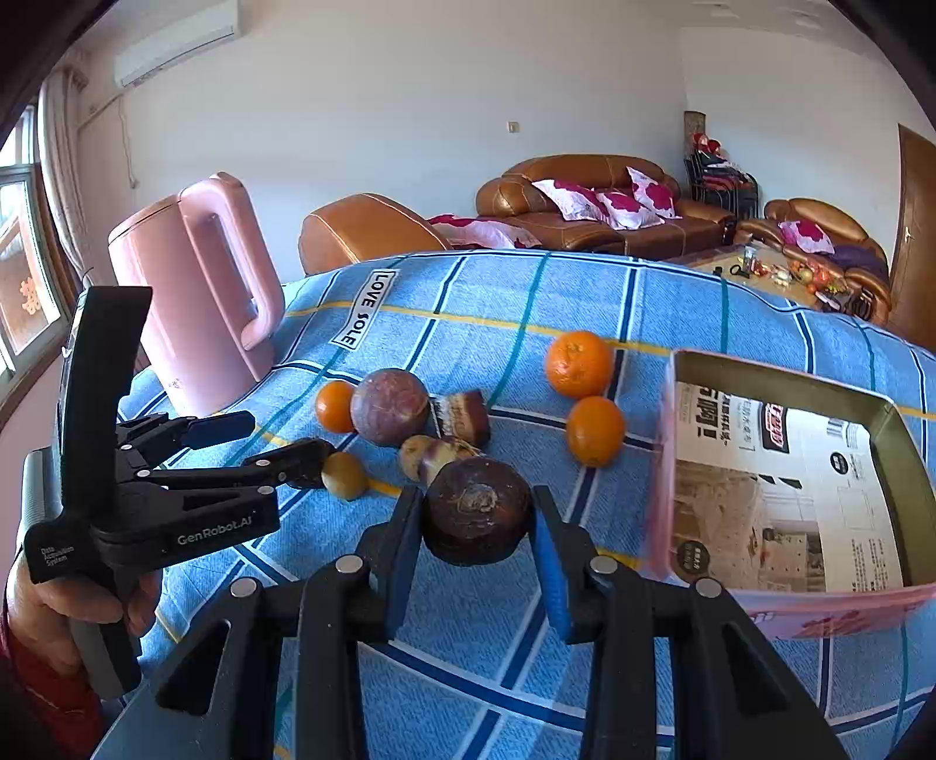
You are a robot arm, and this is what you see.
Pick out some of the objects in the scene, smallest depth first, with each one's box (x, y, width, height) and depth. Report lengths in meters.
1. orange fruit: [566, 396, 60, 71]; 0.183 m
2. small brown potato: [398, 434, 37, 47]; 0.193 m
3. orange fruit: [544, 331, 70, 68]; 0.220 m
4. orange fruit: [315, 380, 40, 53]; 0.228 m
5. pink electric kettle: [109, 172, 175, 244]; 0.261 m
6. brown leather sofa: [298, 194, 154, 81]; 0.982 m
7. pink and white pillow: [428, 215, 114, 34]; 1.278 m
8. pink and white pillow: [532, 179, 78, 45]; 1.837 m
9. pink and white pillow: [597, 191, 68, 39]; 1.948 m
10. brown leather sofa: [476, 154, 259, 106]; 2.025 m
11. pink and white pillow: [628, 167, 53, 52]; 2.234 m

